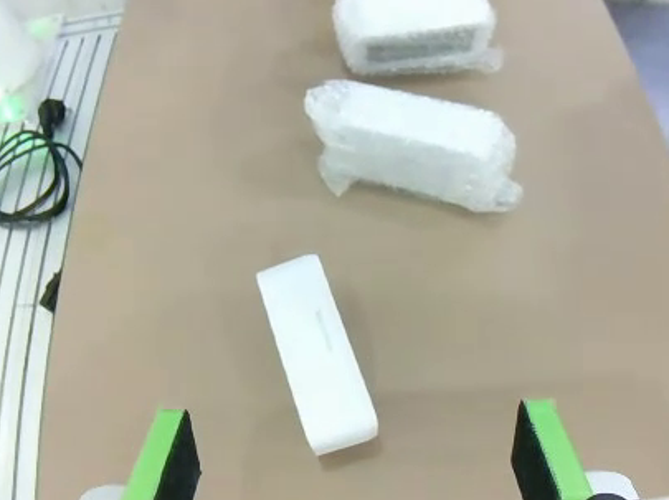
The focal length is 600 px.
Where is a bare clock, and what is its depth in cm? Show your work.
Position in the image: (314, 353)
Endpoints: (286, 261), (348, 447)
Apparent span = √((348 - 286)² + (447 - 261)²) = 196 px
Real span ≈ 13.9 cm
Distance = focal length × real span / apparent span = 600 × 13.9 / 196 = 42.6 cm
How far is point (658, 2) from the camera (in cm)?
200.5
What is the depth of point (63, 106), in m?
0.768
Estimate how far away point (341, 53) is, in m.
0.593
